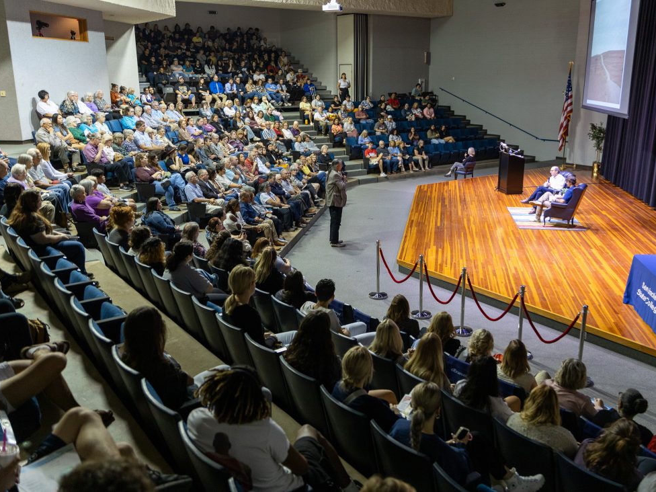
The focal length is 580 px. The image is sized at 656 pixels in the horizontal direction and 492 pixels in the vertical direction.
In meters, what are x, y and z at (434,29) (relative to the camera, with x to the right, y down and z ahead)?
(3.69, -7.50, 19.97)

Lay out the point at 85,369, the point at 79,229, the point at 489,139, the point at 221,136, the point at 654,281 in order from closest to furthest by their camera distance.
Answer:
the point at 85,369 → the point at 654,281 → the point at 79,229 → the point at 221,136 → the point at 489,139

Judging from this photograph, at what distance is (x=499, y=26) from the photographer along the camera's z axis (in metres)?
17.7

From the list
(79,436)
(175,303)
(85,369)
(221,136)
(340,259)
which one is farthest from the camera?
(221,136)

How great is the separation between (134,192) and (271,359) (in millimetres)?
6559

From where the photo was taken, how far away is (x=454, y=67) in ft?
63.6

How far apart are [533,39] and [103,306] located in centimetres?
1627

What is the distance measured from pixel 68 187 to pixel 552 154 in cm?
1382

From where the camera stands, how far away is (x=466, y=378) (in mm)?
3404

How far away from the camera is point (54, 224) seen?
7.13 meters

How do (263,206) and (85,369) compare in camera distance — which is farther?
(263,206)

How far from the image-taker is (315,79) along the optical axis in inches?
783

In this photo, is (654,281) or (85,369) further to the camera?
(654,281)

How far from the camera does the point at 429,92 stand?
792 inches

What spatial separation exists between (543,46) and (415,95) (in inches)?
174

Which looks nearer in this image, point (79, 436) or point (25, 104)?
point (79, 436)

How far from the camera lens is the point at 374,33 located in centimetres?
1866

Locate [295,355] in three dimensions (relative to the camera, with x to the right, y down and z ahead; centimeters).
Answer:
(-18, 62, 326)

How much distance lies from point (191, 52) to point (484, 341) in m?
16.4

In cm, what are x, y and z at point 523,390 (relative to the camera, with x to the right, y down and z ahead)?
(123, 91, 363)

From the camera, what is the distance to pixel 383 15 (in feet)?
61.6

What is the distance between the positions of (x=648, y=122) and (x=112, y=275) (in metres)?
10.3

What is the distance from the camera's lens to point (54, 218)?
7.07m
